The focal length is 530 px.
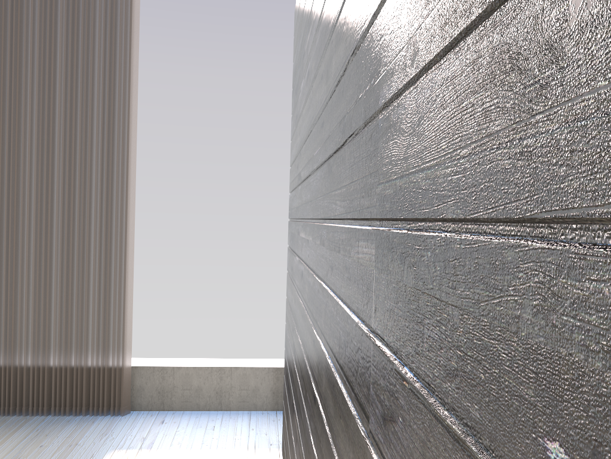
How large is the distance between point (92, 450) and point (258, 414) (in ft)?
3.03

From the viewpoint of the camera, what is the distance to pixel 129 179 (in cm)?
297

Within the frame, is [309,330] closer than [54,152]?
Yes

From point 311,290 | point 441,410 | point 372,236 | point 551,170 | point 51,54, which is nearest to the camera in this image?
point 551,170

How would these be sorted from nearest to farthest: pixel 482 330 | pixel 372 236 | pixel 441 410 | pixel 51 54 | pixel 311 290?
pixel 482 330 < pixel 441 410 < pixel 372 236 < pixel 311 290 < pixel 51 54

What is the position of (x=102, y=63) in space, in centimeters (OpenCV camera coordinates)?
(-113, -92, 294)

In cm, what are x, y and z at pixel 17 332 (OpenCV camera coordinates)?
(-161, 57, 295)

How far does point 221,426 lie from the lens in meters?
2.89

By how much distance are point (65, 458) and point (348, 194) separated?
232cm

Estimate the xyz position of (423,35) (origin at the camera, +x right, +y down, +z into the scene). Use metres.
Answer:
(0.10, -0.16, 0.44)

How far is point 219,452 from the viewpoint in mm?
2563

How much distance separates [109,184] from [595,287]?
3.02 metres

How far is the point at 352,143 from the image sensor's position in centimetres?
78

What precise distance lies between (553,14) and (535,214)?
3.6 inches

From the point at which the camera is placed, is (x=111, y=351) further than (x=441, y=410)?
Yes

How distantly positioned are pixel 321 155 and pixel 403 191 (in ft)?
2.33

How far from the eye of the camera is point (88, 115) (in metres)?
2.96

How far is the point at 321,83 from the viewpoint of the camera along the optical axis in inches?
48.4

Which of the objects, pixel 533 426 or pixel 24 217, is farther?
pixel 24 217

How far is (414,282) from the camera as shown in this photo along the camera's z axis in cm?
45

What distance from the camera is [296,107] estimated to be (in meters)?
2.17

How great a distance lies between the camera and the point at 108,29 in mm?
2940

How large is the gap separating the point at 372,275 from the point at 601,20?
1.43 ft
